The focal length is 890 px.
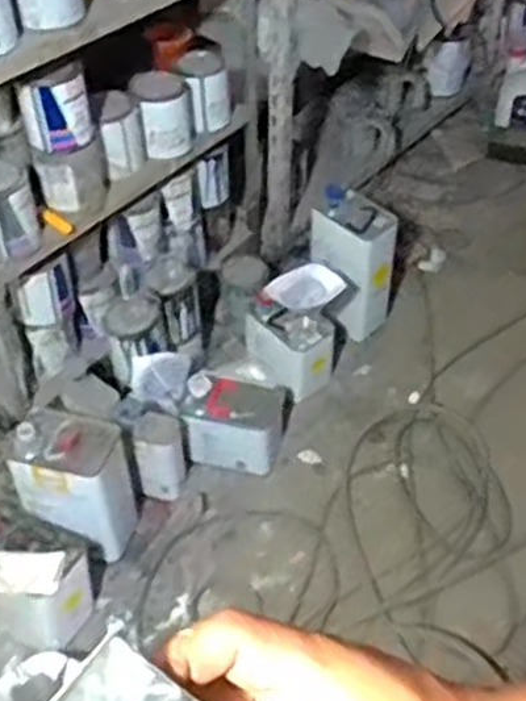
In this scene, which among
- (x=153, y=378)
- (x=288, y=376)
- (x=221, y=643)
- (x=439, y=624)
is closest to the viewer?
(x=221, y=643)

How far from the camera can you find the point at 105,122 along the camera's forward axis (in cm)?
161.4

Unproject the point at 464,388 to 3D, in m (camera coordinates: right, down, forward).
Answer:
(0.470, 0.088, 2.058)

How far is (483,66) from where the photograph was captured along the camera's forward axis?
2.52 m

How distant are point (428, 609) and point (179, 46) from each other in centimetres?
118.3

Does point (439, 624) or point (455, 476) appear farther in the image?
point (455, 476)

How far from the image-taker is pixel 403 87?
2.41 metres

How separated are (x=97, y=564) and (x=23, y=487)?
18.9cm

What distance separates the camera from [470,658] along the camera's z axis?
57.99 inches

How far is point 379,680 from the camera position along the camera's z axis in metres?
0.31

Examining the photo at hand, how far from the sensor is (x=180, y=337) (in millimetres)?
1826

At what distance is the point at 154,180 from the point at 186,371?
0.38 metres

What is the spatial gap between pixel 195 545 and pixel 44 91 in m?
0.83

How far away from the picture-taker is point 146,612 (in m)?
1.60

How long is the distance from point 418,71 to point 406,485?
4.134ft

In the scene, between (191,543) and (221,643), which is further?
(191,543)

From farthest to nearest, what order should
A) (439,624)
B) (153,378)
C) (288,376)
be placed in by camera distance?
(288,376), (153,378), (439,624)

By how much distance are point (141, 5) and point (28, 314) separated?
594mm

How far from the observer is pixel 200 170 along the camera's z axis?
73.50 inches

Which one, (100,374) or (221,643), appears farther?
(100,374)

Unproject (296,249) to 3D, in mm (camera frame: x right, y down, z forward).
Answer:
(85, -258, 2246)

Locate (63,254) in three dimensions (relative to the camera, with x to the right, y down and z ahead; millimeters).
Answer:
(-365, -180, 1676)

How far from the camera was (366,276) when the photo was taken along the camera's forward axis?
1.88 meters
